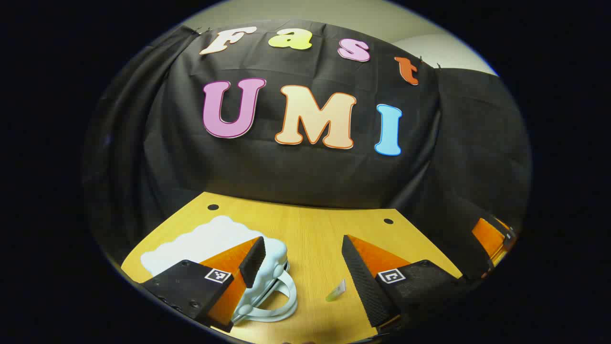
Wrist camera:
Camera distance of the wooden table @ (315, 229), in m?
0.560 metres
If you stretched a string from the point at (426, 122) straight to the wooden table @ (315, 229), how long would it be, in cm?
91.9 centimetres
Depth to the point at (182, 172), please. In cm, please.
64.4 centimetres
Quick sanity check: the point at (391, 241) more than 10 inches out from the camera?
Yes
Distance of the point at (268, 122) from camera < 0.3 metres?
No
